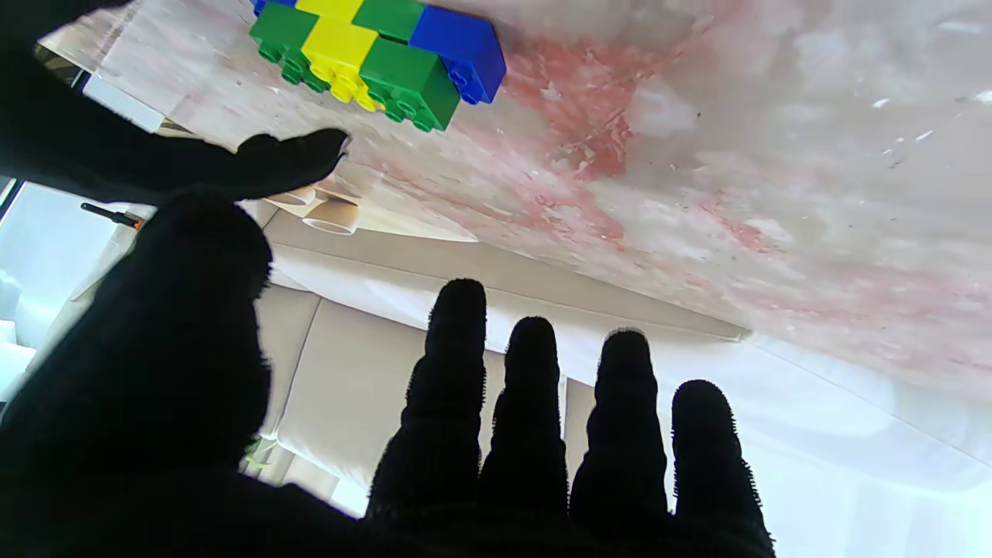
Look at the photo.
[request] Give your best guess for how wide the green brick at <404, 74> is. No need to be exact.
[reply] 4 cm
[request] I want to know how far the yellow brick at <339, 41> is from the camera. No need to be exact.
[reply] 19 cm
[request] What's the z-distance of the green brick at <404, 74> from the camera? No need to be exact.
[reply] 18 cm
